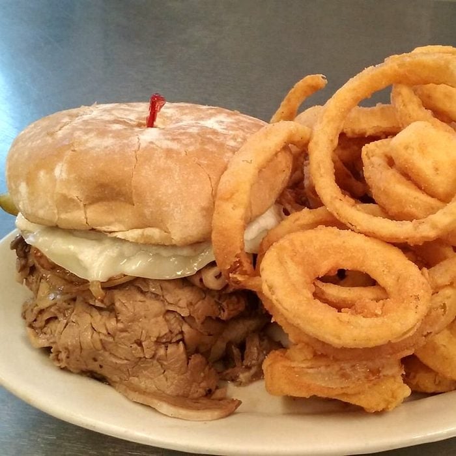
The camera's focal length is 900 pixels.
Which is largest, the onion ring at (325, 261) or the floured bun crust at (133, 169)?
[1] the onion ring
[2] the floured bun crust
Answer:
2
The burger — how wide is it in reality?
[1] 4.4 centimetres
[2] 10.7 centimetres
[3] 6.9 centimetres
Answer:
2
